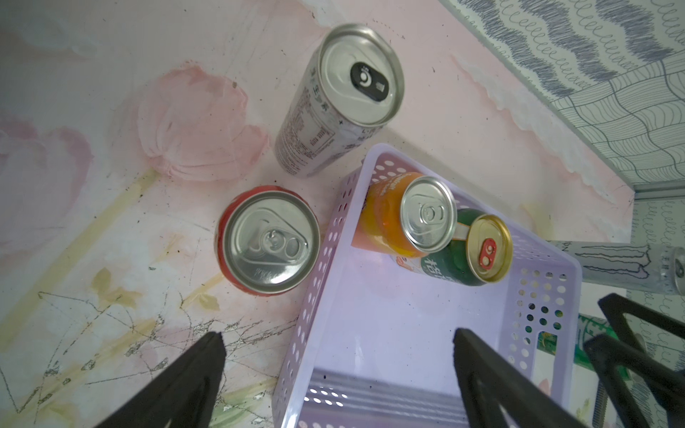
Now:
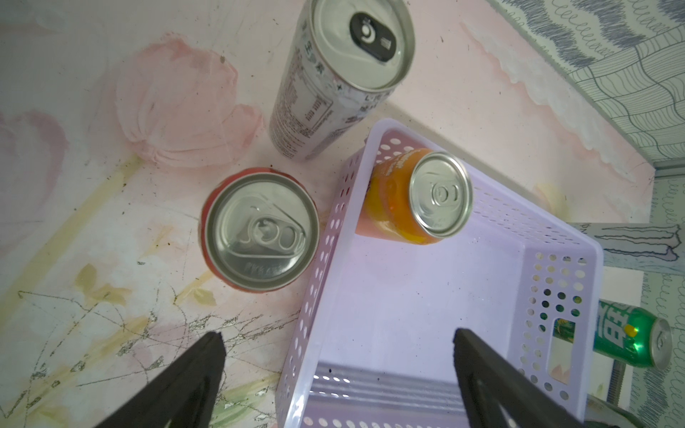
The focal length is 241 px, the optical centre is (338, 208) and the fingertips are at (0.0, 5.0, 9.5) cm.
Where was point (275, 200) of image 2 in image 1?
[283, 215]
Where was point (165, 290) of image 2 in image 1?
[173, 295]
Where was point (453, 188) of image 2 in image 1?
[440, 209]
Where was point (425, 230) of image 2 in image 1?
[414, 245]
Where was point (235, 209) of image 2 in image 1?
[248, 221]
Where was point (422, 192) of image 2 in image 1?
[411, 212]
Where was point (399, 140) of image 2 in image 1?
[392, 162]
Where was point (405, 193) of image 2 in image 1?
[396, 212]
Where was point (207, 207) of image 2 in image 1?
[225, 219]
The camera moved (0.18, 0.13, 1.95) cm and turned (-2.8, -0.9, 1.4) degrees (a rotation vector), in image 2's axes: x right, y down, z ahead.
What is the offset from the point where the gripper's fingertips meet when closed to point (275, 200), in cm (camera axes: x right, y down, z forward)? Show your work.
In image 1: (283, 215)
Lens distortion: small
Corrected for the turn = (283, 215) rotated by (2.8, 0.9, -1.4) degrees = (287, 205)
Parallax in x = 287 - 275 = 12 px
Pixels from centre = 287 - 338 = -51 px
Depth = (focal length * move right - pixels from centre * move ahead) / parallax = (241 * 0.18 - (-51) * 1.95) / 12 = (43.38 - (-99.45)) / 12 = 142.83 / 12 = 11.9 cm
Right of the camera = (x - centre x) * depth / focal length = (275 - 338) * 11.9 / 241 = -3.1 cm
Down from the camera = (y - centre y) * depth / focal length = (200 - 208) * 11.9 / 241 = -0.4 cm
Offset = (right, down, depth) - fingertips = (-3.1, -0.4, 11.9) - (0.0, 5.0, 9.5) = (-3.1, -5.4, 2.4) cm
If I closed now, would that point be between the fingertips? no
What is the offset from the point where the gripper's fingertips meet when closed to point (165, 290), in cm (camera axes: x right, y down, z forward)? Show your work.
In image 1: (173, 295)
Lens distortion: small
Corrected for the turn = (173, 295) rotated by (2.8, 0.9, -1.4) degrees = (183, 285)
Parallax in x = 183 - 165 = 18 px
Pixels from centre = 183 - 338 = -155 px
Depth = (focal length * move right - pixels from centre * move ahead) / parallax = (241 * 0.18 - (-155) * 1.95) / 18 = (43.38 - (-302.25)) / 18 = 345.63 / 18 = 19.2 cm
Right of the camera ≈ -13.8 cm
Down from the camera ≈ 6.2 cm
Offset = (right, down, depth) - fingertips = (-13.8, 6.2, 19.2) - (0.0, 5.0, 9.5) = (-13.8, 1.2, 9.7) cm
If I closed now, would that point be between the fingertips? no
